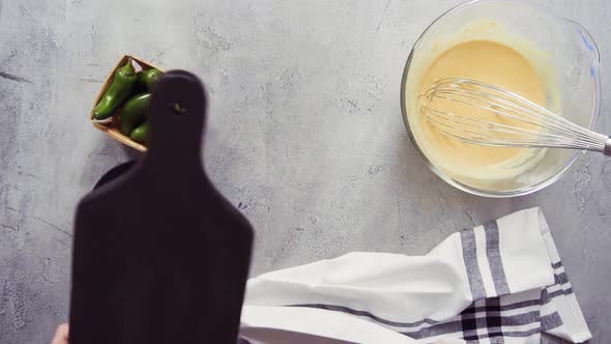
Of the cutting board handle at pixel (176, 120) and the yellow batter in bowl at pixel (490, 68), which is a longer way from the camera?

The yellow batter in bowl

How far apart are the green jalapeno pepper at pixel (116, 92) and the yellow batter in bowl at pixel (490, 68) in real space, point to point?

Approx. 50 cm

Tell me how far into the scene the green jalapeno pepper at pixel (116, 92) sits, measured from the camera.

Approx. 125 cm

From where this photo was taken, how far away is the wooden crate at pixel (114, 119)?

Approx. 128 cm

